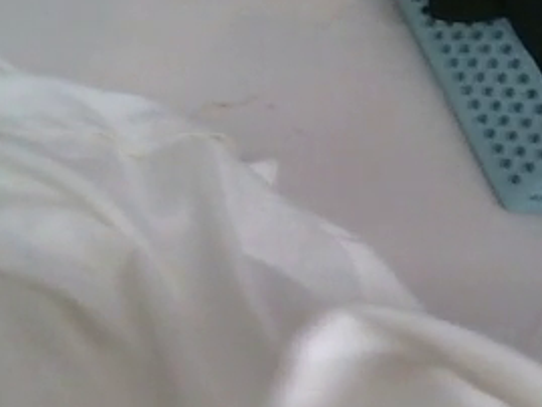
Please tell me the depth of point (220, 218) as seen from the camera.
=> 0.399 meters, roughly.
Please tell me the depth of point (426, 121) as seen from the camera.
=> 0.622 meters, roughly.
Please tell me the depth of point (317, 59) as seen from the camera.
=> 0.587 meters, roughly.
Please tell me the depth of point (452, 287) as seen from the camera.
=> 0.514 meters, roughly.
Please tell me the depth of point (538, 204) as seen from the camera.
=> 0.614 meters, roughly.
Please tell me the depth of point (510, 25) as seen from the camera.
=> 0.601 meters, roughly.
